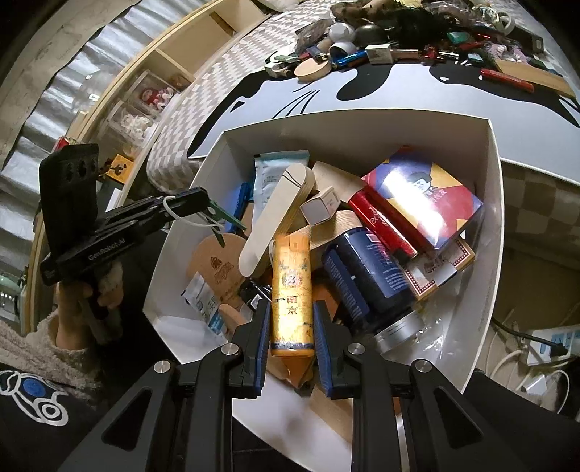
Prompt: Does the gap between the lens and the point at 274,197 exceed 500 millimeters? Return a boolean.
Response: false

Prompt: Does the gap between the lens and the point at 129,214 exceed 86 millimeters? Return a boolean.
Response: true

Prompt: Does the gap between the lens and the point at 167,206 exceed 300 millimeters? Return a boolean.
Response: false

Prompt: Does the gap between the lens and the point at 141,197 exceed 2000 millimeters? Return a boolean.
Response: false

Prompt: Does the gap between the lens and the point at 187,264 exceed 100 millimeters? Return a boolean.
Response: true

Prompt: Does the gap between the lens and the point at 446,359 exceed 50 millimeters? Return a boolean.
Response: true

